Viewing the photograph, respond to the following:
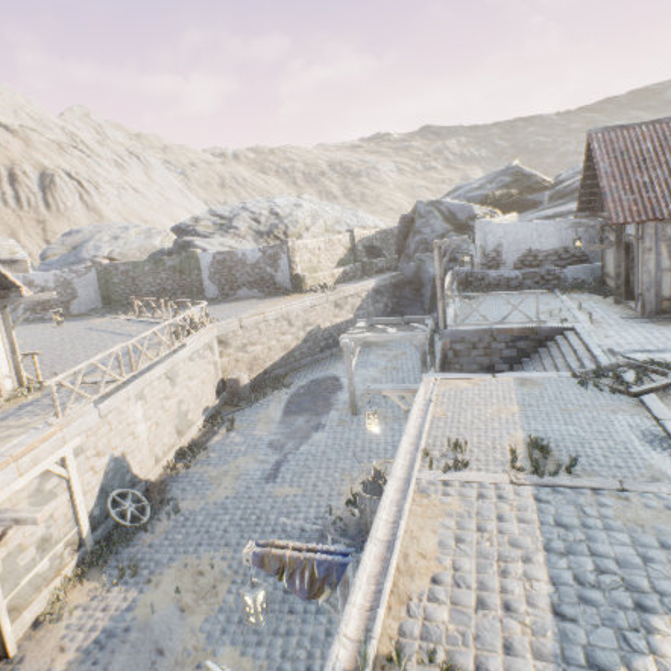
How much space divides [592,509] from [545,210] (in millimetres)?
30287

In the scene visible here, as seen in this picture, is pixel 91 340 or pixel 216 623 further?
pixel 91 340

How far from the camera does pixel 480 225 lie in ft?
72.9

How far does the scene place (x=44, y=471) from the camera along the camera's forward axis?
1076 cm

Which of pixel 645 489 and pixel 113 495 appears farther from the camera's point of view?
pixel 113 495

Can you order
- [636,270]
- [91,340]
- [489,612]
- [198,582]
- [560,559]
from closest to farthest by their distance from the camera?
[489,612] < [560,559] < [198,582] < [636,270] < [91,340]

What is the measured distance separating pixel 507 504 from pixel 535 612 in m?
1.85

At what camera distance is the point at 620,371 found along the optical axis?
10.9m

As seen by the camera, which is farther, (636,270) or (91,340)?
(91,340)

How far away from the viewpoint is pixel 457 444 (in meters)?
8.33

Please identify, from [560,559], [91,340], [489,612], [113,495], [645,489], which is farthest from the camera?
[91,340]

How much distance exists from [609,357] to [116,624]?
40.4 ft

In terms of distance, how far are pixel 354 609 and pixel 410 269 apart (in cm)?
2695

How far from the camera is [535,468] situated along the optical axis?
743 cm

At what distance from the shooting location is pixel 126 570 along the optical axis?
1138cm

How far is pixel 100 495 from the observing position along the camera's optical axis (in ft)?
41.6

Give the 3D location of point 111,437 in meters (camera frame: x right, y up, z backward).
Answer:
(-6.17, -2.79, -13.30)

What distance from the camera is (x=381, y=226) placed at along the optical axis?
4111 cm

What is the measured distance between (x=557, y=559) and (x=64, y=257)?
36.2 metres

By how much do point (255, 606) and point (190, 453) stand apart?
10614 millimetres

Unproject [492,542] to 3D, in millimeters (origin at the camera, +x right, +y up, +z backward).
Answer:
(1909, -2516, -6148)

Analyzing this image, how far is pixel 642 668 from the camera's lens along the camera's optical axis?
14.5 ft

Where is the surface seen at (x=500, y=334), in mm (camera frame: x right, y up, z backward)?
(5317, 59, -15968)
